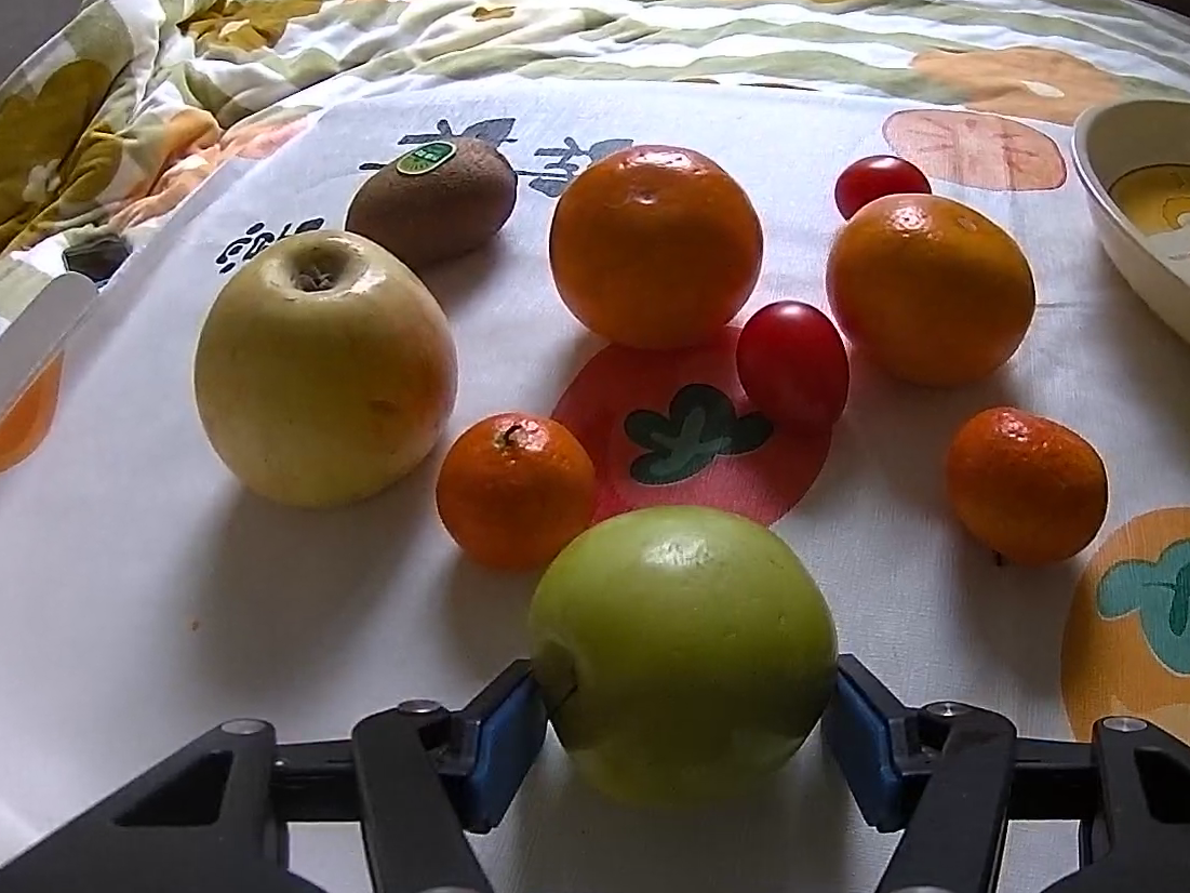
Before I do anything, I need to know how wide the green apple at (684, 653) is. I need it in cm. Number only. 4.8
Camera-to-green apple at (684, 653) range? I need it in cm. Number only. 11.9
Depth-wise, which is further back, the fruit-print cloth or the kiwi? kiwi
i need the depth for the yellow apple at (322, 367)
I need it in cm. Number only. 17.4
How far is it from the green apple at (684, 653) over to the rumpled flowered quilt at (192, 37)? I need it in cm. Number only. 126.7
